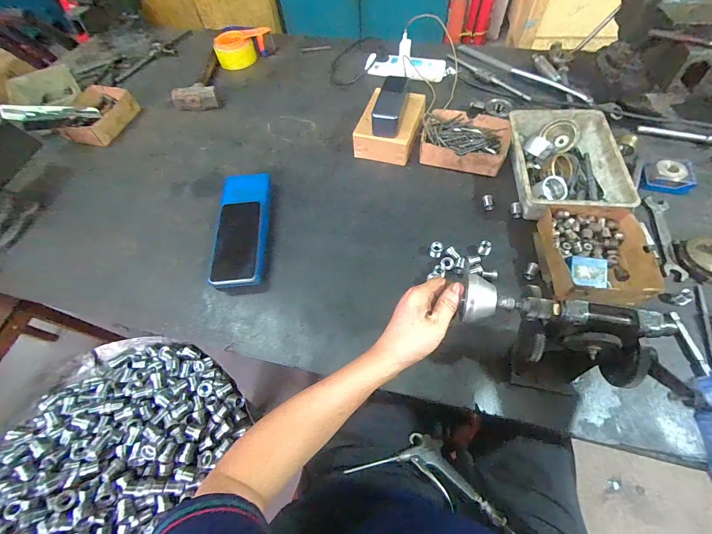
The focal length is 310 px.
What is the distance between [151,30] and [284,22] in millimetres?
1335

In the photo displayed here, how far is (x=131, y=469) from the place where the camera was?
0.41 m

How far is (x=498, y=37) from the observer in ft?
6.56

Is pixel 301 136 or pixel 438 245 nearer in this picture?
pixel 438 245

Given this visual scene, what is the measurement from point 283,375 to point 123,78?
41.32 inches

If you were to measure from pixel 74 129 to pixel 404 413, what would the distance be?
0.99 metres

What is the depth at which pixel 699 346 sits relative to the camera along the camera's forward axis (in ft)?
1.47

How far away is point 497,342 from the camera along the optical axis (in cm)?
46.2

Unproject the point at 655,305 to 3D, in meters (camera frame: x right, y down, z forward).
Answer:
(0.471, 0.060, 0.492)

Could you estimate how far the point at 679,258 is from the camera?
0.52 meters

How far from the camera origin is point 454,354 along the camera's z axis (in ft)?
1.54

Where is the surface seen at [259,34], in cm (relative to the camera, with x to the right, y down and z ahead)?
(-28.3, -68.5, 92.2)

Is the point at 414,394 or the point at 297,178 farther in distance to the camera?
the point at 297,178

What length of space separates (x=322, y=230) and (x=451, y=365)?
0.32 meters

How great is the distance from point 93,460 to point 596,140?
0.98m

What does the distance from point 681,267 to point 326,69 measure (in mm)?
923

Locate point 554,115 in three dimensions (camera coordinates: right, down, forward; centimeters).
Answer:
(40.1, -30.5, 63.1)

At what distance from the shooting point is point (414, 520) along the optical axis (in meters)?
0.45

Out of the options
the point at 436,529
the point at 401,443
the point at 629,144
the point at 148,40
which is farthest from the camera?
the point at 148,40

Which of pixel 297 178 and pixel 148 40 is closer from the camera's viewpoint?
pixel 297 178

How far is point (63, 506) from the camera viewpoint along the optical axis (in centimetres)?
37.9

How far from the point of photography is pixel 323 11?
1.95 metres

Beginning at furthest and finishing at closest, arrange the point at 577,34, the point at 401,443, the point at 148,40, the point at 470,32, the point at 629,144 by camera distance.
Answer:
the point at 470,32 > the point at 577,34 > the point at 148,40 > the point at 629,144 > the point at 401,443
